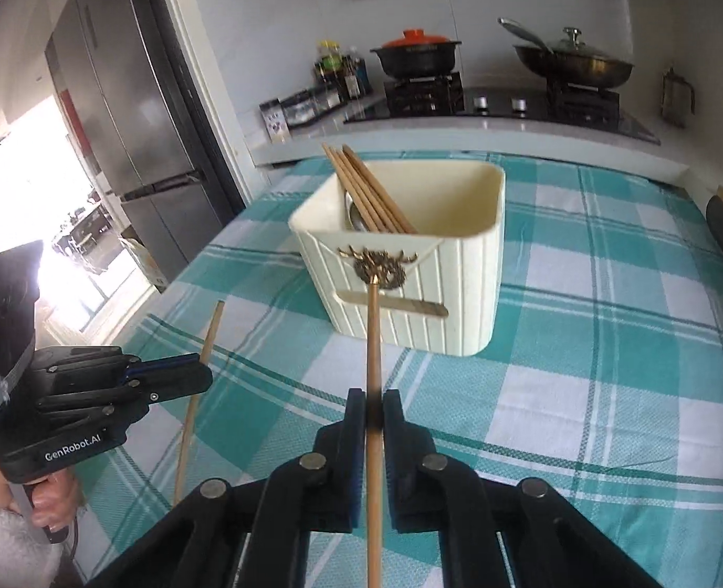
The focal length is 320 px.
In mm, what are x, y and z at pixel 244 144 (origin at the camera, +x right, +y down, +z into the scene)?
(-309, -396, 746)

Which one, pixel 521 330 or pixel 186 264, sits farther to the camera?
pixel 186 264

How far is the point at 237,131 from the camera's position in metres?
0.715

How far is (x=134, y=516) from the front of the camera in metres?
0.202

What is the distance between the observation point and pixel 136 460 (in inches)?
9.93

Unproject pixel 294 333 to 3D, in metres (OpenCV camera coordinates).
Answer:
(-0.070, 0.041, 0.332)

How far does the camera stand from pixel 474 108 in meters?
0.612

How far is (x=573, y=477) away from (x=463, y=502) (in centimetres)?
18.7

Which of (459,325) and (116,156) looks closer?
(459,325)

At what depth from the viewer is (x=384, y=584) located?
0.148 metres

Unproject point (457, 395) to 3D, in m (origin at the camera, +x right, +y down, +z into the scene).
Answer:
(0.076, 0.081, 0.241)

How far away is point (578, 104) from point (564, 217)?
451 mm

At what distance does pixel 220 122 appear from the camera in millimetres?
663

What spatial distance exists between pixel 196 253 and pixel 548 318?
1.243 m

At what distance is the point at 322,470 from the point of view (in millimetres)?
71

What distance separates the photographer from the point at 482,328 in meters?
0.242

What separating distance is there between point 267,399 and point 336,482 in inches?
9.11

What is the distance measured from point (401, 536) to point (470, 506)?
0.164 meters

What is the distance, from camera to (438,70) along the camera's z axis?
0.674m

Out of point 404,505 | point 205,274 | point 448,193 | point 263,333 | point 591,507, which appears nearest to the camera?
point 404,505

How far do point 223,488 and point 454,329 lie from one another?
8.18 inches

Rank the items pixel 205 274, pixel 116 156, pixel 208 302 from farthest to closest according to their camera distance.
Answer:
pixel 116 156 > pixel 205 274 > pixel 208 302

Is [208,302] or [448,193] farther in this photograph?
[208,302]
